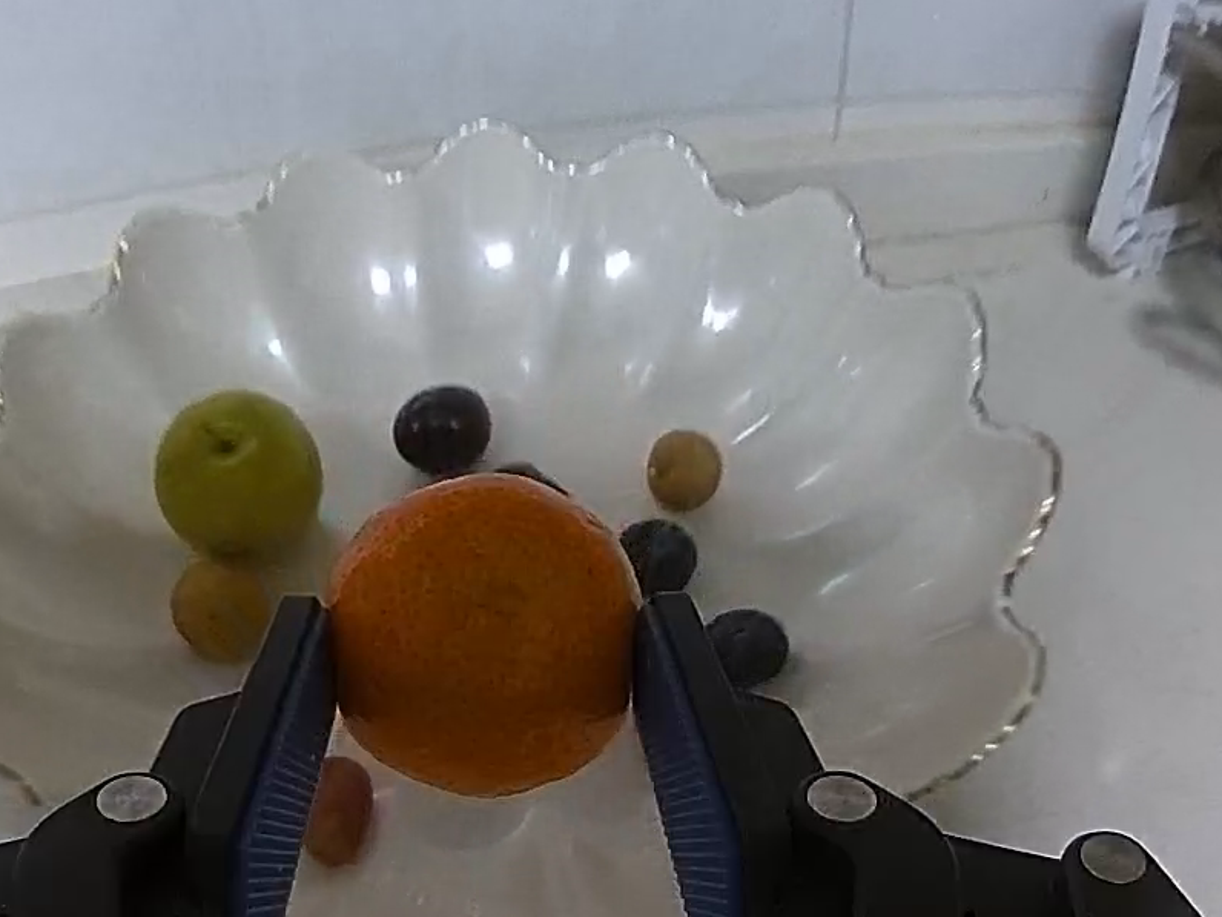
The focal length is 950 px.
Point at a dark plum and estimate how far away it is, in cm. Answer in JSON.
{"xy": [441, 427], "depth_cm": 28.0}
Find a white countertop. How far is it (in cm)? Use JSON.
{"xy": [1162, 690], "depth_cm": 21.2}
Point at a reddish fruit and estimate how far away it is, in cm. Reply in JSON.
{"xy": [343, 811], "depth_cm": 19.4}
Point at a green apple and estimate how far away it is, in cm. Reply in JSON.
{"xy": [237, 472], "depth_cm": 24.5}
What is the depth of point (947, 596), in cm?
19.5
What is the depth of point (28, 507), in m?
0.241
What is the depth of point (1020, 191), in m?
0.382
